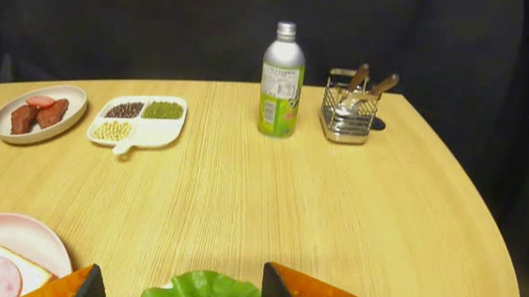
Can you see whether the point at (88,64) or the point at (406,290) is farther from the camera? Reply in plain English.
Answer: Probably the point at (88,64).
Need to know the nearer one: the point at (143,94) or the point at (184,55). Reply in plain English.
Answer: It looks like the point at (143,94) is nearer.
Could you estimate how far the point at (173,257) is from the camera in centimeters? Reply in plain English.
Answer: 28.1cm from the camera.
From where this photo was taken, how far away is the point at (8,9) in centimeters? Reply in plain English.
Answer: Roughly 59.8cm from the viewpoint.
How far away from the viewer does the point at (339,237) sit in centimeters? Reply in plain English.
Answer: About 33.0cm from the camera.
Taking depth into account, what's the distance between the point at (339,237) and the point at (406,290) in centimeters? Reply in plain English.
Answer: Straight line: 11.0cm.
